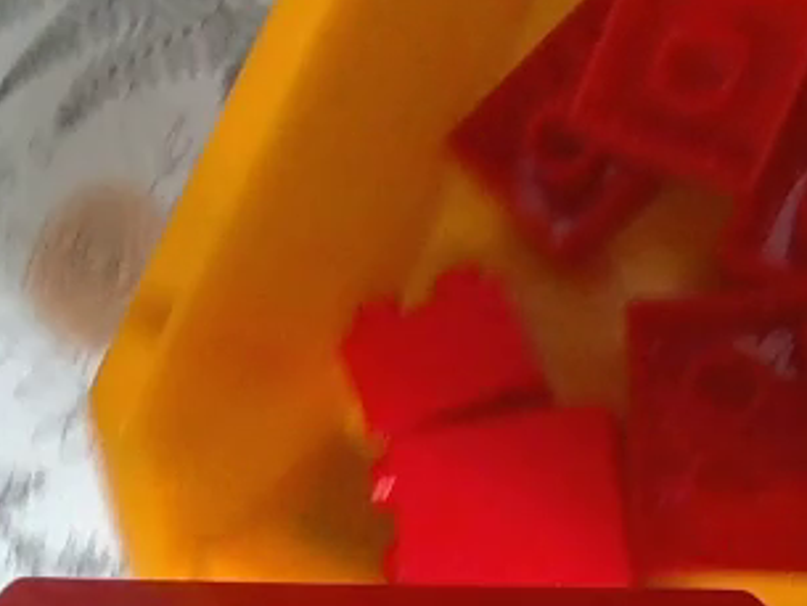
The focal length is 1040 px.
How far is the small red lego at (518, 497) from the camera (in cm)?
17.8
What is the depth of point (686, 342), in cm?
17.6
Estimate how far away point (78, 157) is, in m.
0.25
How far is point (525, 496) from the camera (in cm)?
17.2
